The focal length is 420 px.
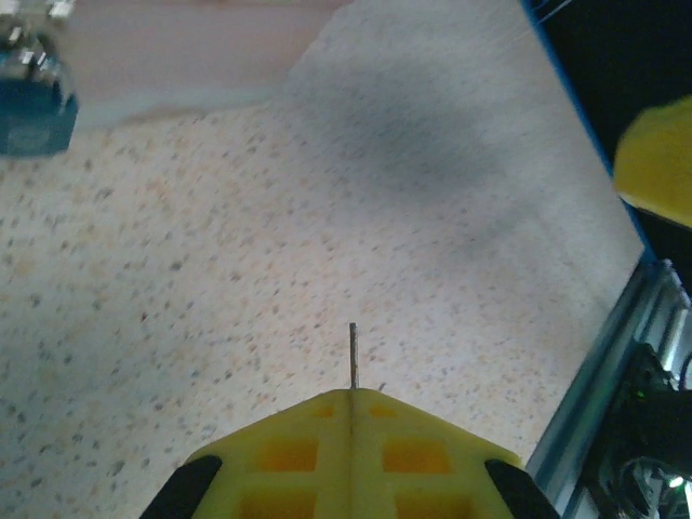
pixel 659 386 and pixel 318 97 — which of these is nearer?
pixel 318 97

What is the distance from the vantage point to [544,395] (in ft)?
0.950

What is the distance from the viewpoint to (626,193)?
129 millimetres

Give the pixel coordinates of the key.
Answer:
(354, 355)

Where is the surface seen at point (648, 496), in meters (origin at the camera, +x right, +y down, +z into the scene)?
(0.216, 0.170, 0.298)

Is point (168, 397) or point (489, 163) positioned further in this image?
point (489, 163)

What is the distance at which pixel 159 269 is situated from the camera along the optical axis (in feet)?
0.521

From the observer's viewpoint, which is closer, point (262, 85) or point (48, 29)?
point (48, 29)

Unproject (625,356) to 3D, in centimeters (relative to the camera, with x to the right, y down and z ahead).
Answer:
(26.4, 9.2, 39.4)

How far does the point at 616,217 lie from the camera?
498 mm

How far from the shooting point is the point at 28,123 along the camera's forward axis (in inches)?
4.57

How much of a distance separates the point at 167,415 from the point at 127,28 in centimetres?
12.2

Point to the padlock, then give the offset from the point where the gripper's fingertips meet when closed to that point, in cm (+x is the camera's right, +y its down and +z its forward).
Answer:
(31, 91), offset (-8.4, -7.8, 1.6)

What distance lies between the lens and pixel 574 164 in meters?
0.463

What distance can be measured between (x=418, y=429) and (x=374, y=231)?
169mm

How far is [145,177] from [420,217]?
16.1 centimetres

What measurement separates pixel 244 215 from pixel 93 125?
0.067m

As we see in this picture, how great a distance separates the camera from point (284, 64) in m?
0.188

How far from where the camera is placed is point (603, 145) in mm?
572
